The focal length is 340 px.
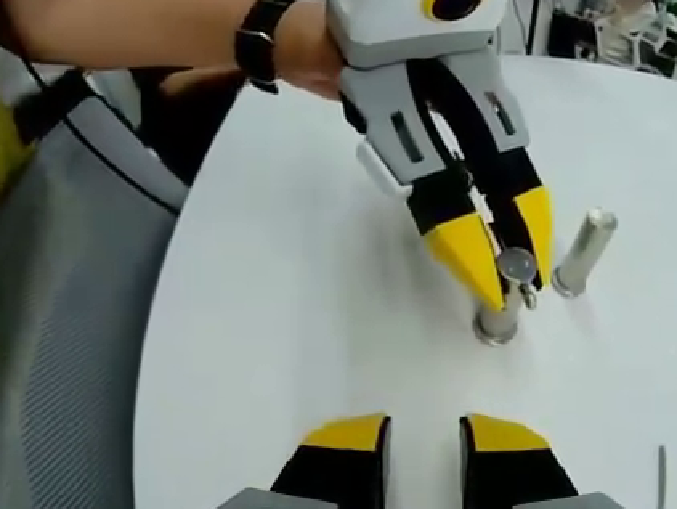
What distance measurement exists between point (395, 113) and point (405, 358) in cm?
12.9

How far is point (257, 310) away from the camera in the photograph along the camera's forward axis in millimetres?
223

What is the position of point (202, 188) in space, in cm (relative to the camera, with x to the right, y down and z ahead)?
(-14.5, -6.8, 33.4)

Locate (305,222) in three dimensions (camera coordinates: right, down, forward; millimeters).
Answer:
(-26, -25, 269)

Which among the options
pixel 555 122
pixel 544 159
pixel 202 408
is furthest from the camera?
pixel 555 122

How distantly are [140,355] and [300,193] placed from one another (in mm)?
201

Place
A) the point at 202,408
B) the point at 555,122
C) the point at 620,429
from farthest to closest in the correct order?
1. the point at 555,122
2. the point at 202,408
3. the point at 620,429

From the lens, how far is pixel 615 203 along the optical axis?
223 millimetres

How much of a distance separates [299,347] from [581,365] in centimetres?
16.9

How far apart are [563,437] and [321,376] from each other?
0.139m

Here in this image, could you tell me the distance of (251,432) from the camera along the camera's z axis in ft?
0.560

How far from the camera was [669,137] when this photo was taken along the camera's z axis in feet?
0.915

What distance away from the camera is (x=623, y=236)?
20.0 centimetres

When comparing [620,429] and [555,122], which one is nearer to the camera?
[620,429]

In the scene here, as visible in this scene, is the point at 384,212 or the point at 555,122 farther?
the point at 555,122

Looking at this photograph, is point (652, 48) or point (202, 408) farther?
point (652, 48)

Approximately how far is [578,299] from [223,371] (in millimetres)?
233

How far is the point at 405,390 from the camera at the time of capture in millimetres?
170

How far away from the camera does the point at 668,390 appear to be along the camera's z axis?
0.394ft

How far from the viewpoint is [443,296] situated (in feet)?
0.666

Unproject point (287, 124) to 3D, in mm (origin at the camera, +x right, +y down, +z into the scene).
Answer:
(-66, -155, 389)

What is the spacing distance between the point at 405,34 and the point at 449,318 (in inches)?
6.12

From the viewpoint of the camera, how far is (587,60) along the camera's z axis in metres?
1.491
